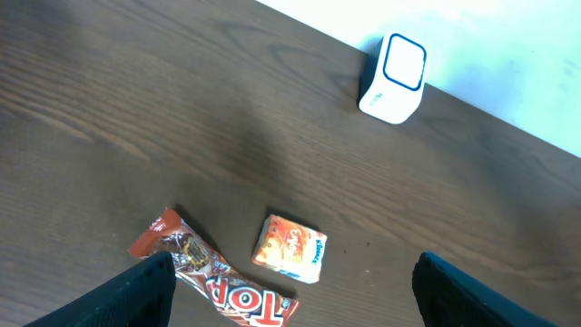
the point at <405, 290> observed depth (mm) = 377
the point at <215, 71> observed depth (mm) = 414
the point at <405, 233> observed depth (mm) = 415
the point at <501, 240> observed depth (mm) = 481
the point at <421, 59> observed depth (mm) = 471
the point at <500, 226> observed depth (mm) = 494
